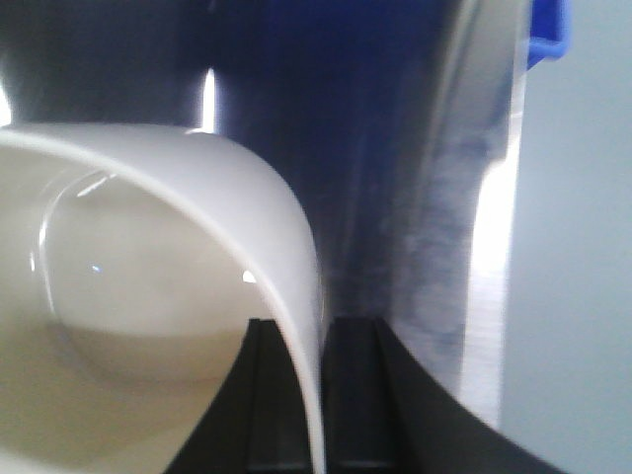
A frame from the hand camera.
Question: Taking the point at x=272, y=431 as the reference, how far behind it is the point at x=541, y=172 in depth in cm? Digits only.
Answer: 101.0

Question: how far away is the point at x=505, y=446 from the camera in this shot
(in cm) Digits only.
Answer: 6.5

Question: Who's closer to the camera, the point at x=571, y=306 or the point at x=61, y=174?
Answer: point at x=61, y=174

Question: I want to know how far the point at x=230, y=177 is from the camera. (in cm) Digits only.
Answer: 10.5

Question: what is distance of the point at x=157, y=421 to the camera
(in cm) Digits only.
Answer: 15.7

